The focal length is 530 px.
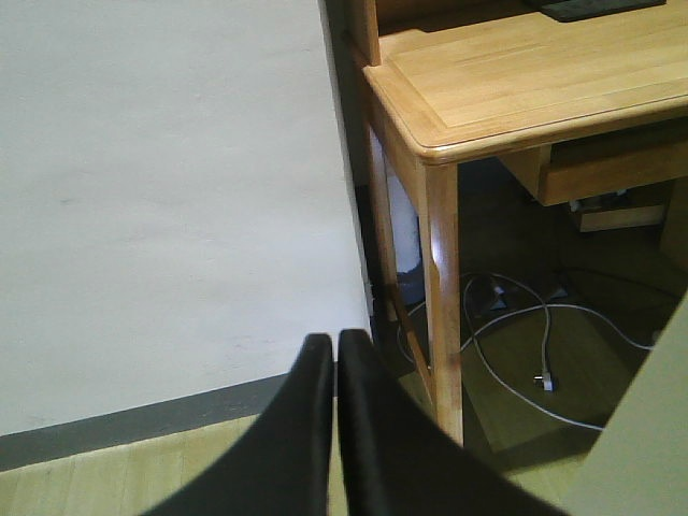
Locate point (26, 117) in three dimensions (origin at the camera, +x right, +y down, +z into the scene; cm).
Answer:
(-43.8, -17.2, 77.3)

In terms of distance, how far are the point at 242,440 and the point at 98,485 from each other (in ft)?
3.979

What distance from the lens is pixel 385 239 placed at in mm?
1249

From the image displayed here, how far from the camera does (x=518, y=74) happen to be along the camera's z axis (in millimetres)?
699

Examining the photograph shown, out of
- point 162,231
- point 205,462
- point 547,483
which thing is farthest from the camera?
point 205,462

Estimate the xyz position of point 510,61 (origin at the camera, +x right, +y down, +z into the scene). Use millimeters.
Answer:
(246, -242, 741)

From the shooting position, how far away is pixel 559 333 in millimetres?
1300

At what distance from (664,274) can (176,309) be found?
1.226 meters

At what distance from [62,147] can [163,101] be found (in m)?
0.169

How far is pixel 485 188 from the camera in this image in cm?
182.0

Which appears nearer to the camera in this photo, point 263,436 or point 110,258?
point 263,436

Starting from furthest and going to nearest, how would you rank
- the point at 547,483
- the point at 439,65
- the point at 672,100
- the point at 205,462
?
the point at 205,462
the point at 547,483
the point at 439,65
the point at 672,100

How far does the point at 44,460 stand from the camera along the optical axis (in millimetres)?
1151

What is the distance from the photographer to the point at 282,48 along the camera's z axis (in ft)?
2.556

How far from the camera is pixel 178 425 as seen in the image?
1169mm

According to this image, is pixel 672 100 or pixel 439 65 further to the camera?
pixel 439 65

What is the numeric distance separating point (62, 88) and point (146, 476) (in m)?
0.773

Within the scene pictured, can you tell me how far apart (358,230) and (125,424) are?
0.652m

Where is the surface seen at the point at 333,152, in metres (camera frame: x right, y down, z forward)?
(0.004, -0.141, 0.884)

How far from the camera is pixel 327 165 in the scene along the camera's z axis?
2.938 feet

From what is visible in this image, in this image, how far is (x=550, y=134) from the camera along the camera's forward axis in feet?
1.898

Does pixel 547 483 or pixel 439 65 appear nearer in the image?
pixel 439 65

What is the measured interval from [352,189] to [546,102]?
396 millimetres
